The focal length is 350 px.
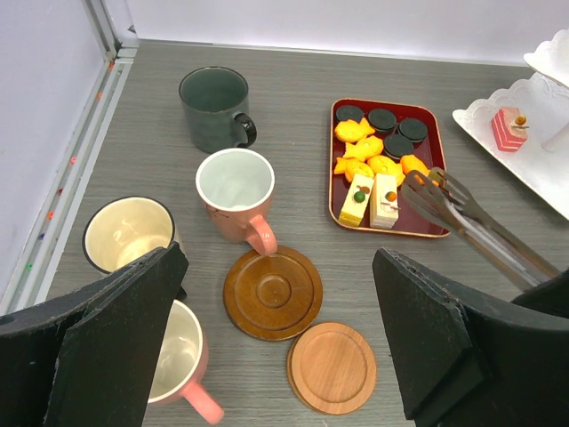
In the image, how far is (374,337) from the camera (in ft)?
1.271

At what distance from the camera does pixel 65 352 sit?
2.78 inches

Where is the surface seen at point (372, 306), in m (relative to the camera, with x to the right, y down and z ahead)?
(0.101, 0.106, 0.405)

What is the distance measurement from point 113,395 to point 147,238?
1.124 feet

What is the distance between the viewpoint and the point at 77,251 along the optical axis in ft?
1.376

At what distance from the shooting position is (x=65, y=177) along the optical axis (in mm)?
500

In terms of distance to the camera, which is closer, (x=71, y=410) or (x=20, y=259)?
(x=71, y=410)

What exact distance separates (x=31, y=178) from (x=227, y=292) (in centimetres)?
32.5

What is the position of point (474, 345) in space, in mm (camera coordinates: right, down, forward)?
(41, 28, 75)

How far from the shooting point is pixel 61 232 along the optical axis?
43.2cm

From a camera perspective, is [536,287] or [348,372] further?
[348,372]

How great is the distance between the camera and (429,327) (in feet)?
0.315

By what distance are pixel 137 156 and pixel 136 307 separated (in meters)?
0.439

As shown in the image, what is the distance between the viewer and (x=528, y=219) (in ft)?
1.581

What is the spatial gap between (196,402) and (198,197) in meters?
0.265

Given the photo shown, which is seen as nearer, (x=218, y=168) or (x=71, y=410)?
(x=71, y=410)

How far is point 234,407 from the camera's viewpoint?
344 mm
